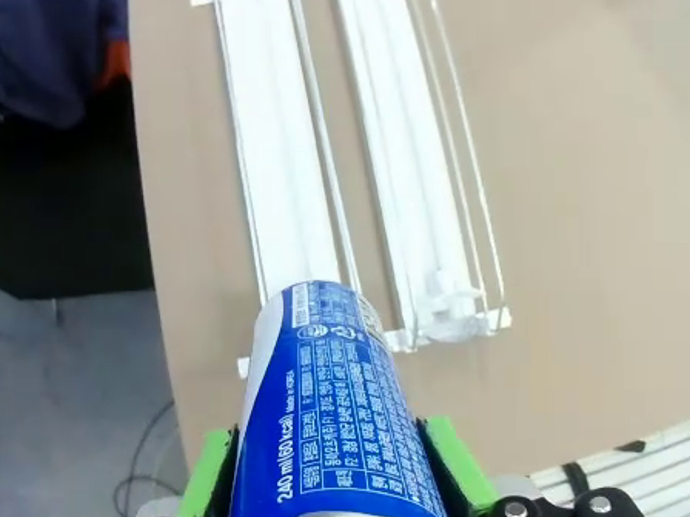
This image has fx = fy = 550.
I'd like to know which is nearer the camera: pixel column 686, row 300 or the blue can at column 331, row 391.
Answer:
The blue can at column 331, row 391
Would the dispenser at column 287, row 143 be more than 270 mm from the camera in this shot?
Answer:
Yes
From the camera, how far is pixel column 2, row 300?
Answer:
Roughly 1317 mm
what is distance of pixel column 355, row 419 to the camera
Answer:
Roughly 122 mm
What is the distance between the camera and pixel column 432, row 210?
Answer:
Roughly 498 mm
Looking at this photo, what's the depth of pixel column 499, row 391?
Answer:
Roughly 494 mm
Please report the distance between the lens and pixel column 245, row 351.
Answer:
Roughly 476 mm
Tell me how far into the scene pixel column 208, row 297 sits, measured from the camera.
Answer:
Roughly 478 mm
